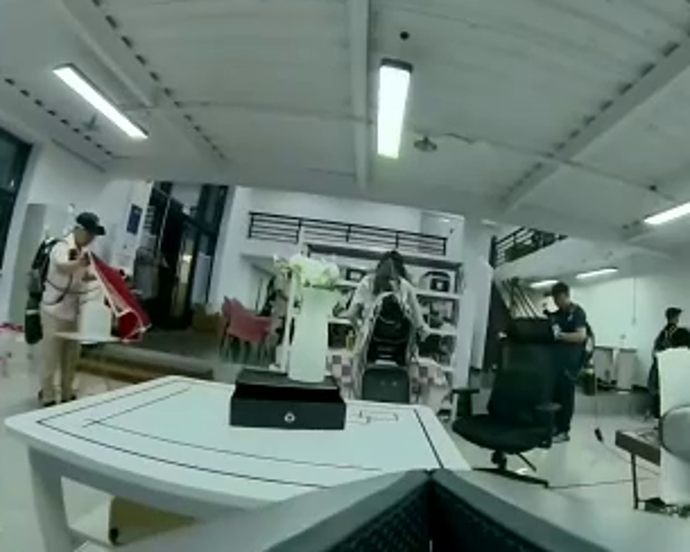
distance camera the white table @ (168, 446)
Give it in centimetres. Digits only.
52.0

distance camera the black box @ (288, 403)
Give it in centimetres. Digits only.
68.2

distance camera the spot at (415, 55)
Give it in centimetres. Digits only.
223.7

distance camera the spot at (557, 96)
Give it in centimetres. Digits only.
217.7

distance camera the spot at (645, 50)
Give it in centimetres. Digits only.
144.5

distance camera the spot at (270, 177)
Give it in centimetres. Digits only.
471.0

